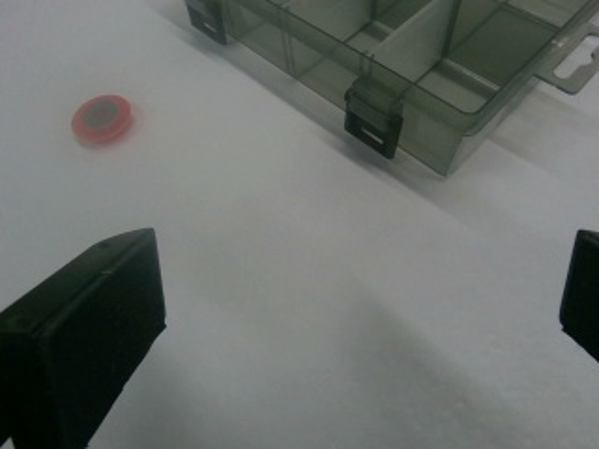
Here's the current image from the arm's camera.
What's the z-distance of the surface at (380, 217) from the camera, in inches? Around 6.8 in.
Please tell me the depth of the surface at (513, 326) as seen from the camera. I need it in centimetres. 14.5 cm.
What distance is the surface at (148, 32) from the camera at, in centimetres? Estimated at 24.4 cm.
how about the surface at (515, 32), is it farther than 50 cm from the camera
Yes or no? no
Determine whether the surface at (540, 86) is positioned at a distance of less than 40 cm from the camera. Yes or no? yes
